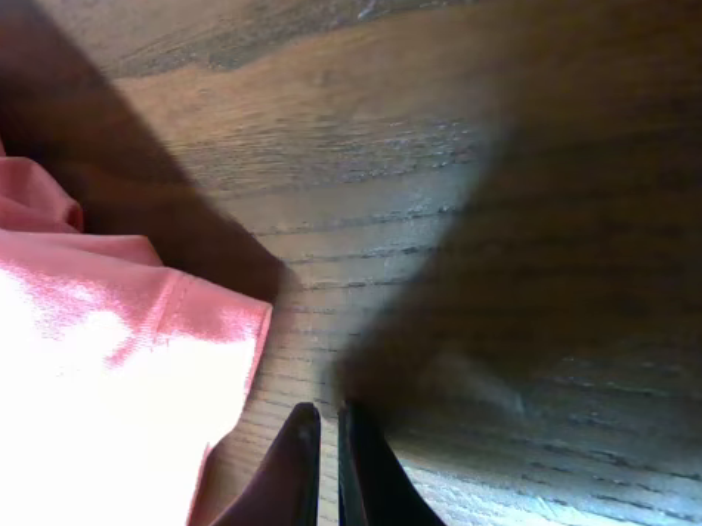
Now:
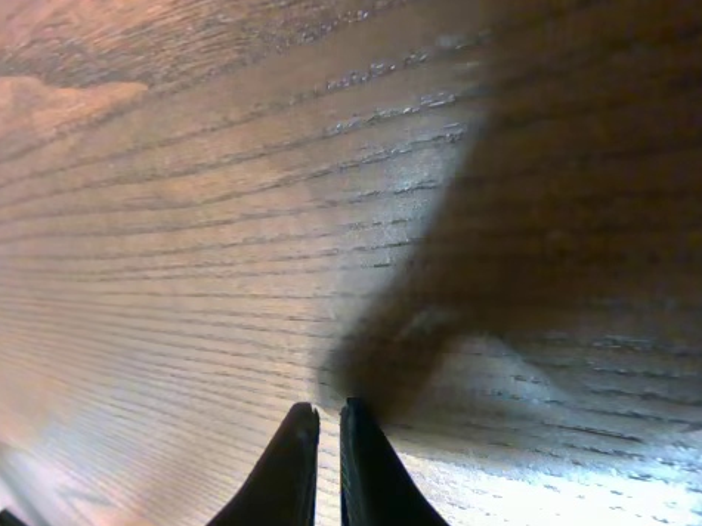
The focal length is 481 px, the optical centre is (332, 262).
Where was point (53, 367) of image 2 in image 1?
hidden
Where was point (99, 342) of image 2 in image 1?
hidden
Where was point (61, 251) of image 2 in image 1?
hidden
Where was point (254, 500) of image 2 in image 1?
on the gripper
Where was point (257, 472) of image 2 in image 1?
on the gripper
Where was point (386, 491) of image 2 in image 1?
on the gripper
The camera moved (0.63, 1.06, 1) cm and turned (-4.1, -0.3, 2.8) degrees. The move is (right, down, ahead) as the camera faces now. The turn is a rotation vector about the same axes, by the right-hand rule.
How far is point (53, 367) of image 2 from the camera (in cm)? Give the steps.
Same point in image 1: hidden, so can't triangulate
Depth by eye ≈ 18.6 cm
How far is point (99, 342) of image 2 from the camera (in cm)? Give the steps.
Same point in image 1: hidden, so can't triangulate
Depth by eye ≈ 14.7 cm
